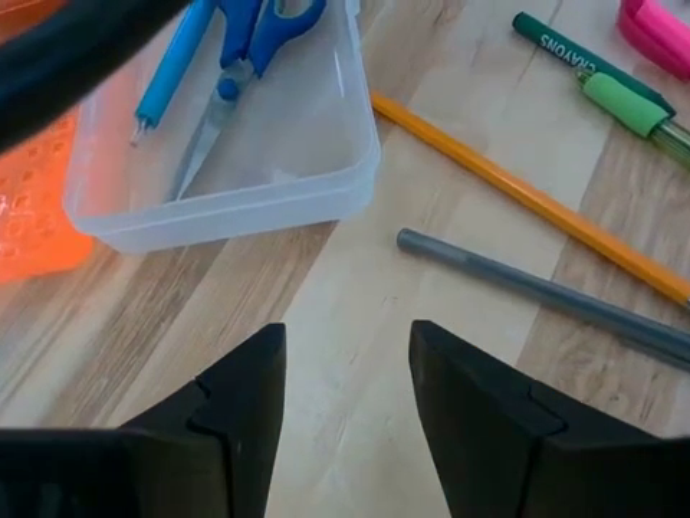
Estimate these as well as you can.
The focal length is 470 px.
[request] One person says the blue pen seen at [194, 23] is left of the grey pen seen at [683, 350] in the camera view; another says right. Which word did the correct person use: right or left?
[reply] Left
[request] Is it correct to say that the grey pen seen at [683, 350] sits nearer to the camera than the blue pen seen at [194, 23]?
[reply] Yes
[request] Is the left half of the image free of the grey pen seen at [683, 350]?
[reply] Yes
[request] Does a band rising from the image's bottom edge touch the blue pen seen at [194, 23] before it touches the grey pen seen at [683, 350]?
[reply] No
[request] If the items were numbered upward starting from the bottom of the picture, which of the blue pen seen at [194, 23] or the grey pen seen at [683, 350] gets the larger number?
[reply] The blue pen
